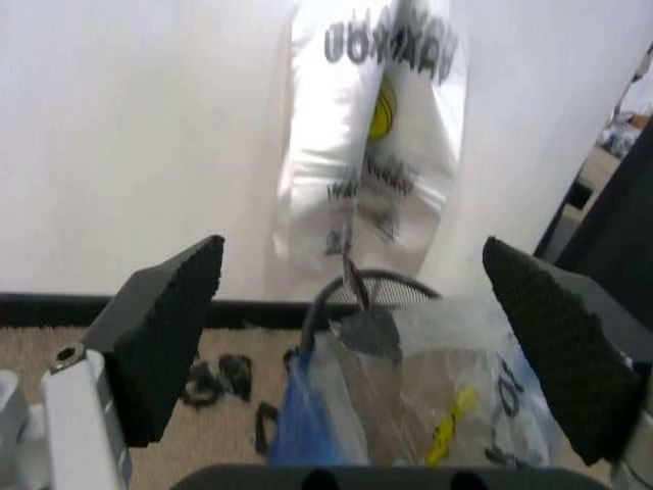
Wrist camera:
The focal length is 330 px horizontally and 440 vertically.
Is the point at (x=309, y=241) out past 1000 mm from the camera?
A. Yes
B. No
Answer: B.
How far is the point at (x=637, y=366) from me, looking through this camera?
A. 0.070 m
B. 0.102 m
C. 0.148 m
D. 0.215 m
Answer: A.
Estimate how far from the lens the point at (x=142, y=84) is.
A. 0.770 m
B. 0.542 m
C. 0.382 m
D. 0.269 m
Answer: C.
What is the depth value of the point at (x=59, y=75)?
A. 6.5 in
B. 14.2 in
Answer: B.
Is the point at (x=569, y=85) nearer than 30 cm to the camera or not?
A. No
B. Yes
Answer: A.
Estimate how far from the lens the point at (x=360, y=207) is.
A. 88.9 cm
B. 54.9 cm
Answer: B.
